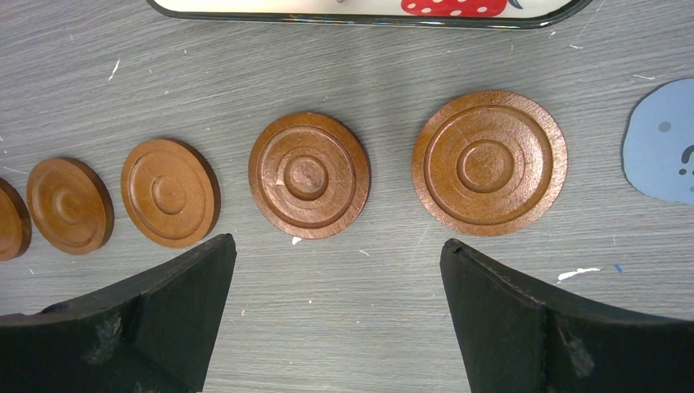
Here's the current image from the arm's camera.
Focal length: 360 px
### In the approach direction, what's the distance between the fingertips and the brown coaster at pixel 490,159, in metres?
0.111 m

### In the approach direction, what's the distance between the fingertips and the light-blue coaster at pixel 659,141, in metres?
0.101 m

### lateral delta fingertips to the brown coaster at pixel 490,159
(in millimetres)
right by 114 mm

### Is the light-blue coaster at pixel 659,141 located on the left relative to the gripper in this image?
no

